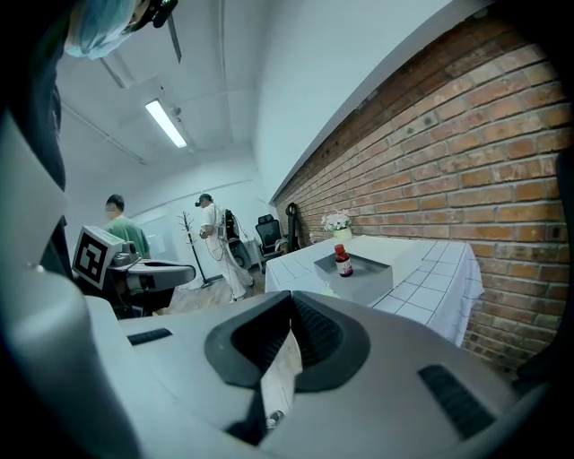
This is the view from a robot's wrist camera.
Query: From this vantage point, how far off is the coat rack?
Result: Roughly 113.3 inches.
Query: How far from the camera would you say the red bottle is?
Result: Roughly 15.8 inches.
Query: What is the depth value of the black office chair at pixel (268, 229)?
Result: Roughly 117.1 inches.
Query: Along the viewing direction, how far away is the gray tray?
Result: Roughly 10.3 inches.
